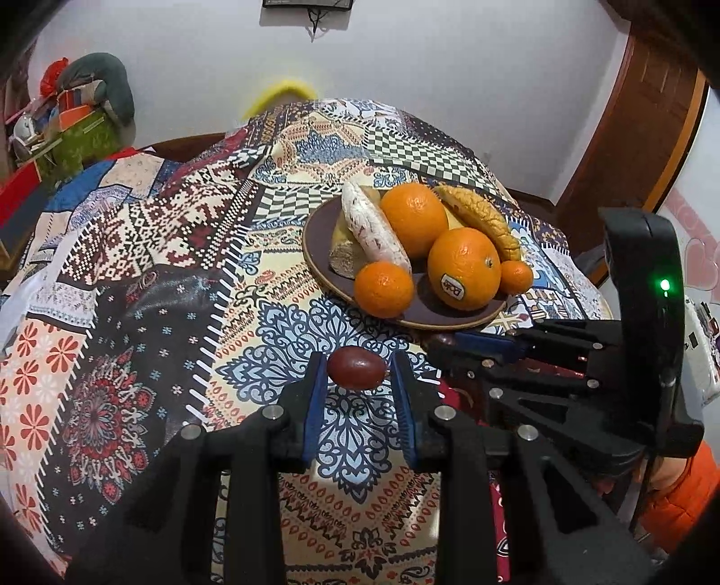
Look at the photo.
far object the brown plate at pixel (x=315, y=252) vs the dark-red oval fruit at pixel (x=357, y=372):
The brown plate.
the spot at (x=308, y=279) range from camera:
8.0 inches.
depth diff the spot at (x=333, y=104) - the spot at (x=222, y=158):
2.6 inches.
